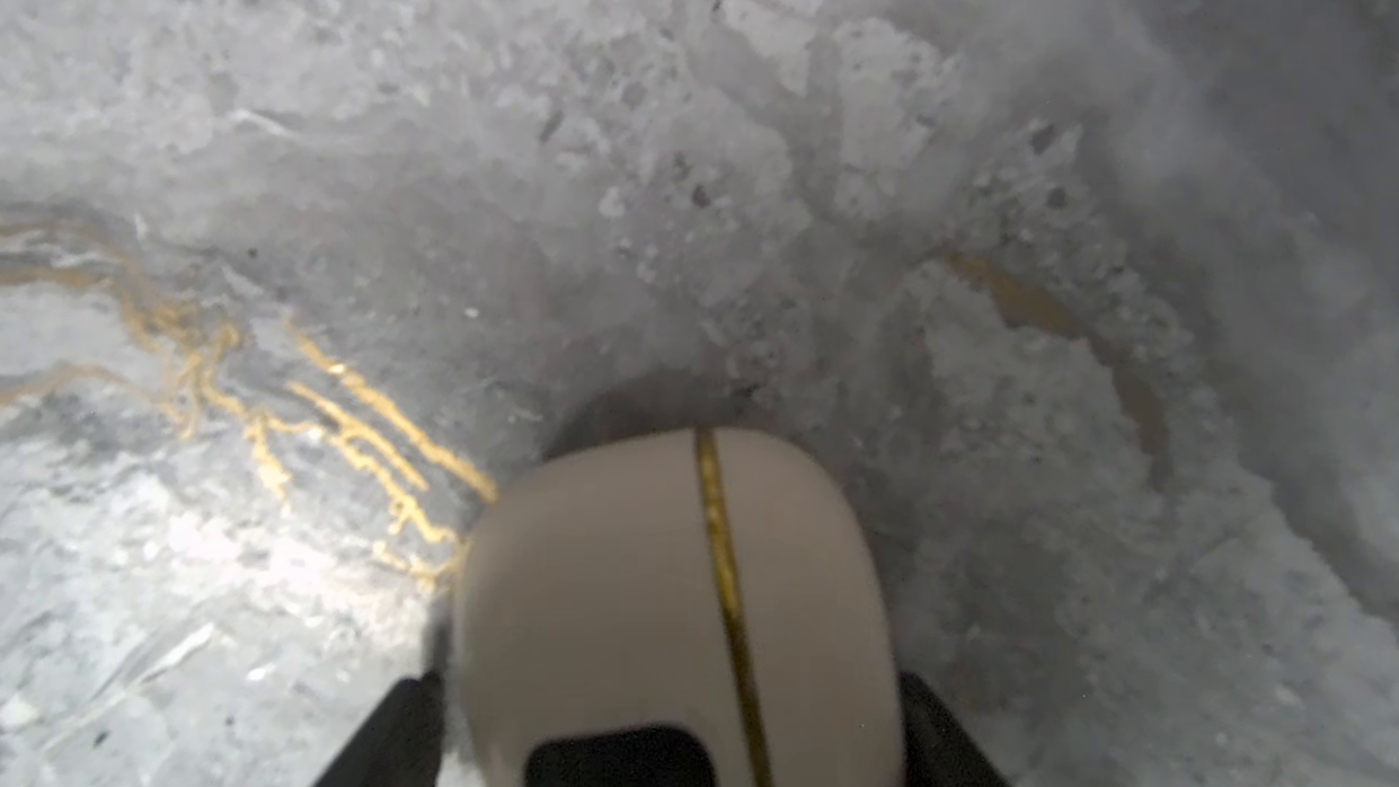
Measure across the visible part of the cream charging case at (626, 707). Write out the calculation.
Actual size: about 4.4 cm
Edge pixels: (471, 739), (892, 655)
Apparent size = sqrt((892 - 471)^2 + (739 - 655)^2) = 429 px
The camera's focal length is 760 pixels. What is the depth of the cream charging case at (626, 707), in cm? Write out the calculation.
Depth = focal length * actual size / apparent size = 760 * 4.4 / 429 = 7.8 cm
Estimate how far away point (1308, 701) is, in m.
0.096
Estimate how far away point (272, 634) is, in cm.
9.7
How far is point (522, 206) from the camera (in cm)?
8.8
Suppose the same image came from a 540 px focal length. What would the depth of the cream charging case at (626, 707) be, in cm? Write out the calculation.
Depth = focal length * actual size / apparent size = 540 * 4.4 / 429 = 5.5 cm
